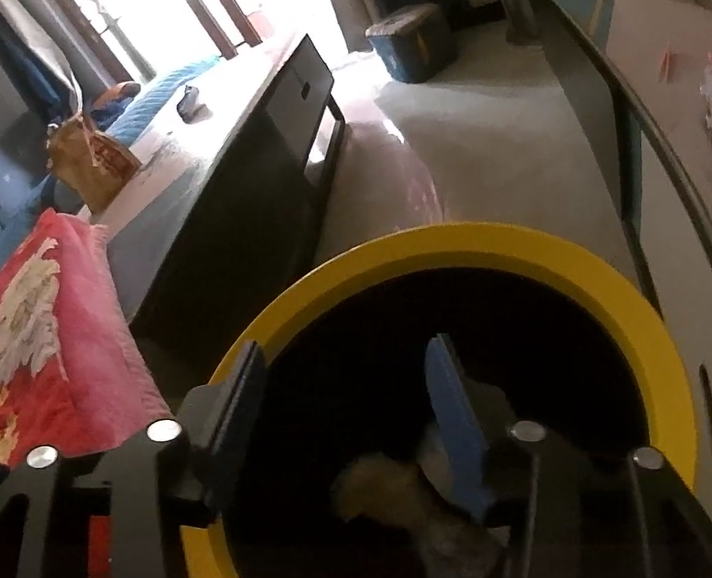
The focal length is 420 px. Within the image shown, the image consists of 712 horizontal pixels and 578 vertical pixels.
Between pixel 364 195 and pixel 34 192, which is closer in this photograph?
pixel 364 195

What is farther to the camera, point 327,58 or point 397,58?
point 327,58

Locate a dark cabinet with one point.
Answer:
(272, 198)

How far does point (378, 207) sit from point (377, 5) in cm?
105.3

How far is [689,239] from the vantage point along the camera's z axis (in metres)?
0.310

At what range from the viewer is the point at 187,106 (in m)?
1.116

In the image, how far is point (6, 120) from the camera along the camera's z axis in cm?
223.1

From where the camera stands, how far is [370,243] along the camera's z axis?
276 mm

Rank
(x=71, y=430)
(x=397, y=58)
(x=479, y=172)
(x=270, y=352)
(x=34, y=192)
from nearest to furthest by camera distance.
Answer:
(x=71, y=430) < (x=270, y=352) < (x=479, y=172) < (x=397, y=58) < (x=34, y=192)

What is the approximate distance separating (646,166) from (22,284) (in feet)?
2.679

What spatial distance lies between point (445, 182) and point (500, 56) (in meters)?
0.726

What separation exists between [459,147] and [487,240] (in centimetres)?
103.3

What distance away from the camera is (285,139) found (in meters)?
1.062

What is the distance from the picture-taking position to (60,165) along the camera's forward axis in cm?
88.8

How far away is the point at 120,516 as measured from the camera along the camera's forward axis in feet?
0.178

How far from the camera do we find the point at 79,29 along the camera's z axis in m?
1.938

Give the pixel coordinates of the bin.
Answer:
(678,384)

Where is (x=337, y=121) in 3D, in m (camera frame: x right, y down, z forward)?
(-0.067, -0.620, 1.488)

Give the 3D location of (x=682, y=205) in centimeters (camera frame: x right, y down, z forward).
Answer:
(31.4, -7.1, 31.2)
